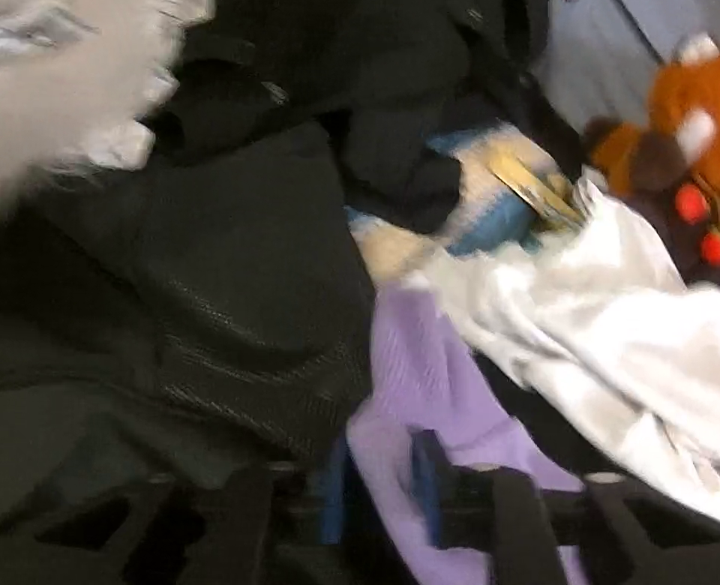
In this image, the depth of pixel (323, 361) is roughly 20.2 centimetres.
The actual distance between pixel (691, 384) and pixel (684, 411) is close to 2.2 centimetres.
Pixel (67, 313) appears at a camera distance of 19.5 centimetres.
The camera is separated from pixel (684, 411) by 22.8 centimetres.
Along the camera's viewing axis, pixel (4, 31) is 16.3 centimetres out.
The camera is separated from pixel (33, 407) by 16.0 centimetres.
Of pixel (691, 384) and pixel (620, 264), the one nearer the lens is pixel (691, 384).
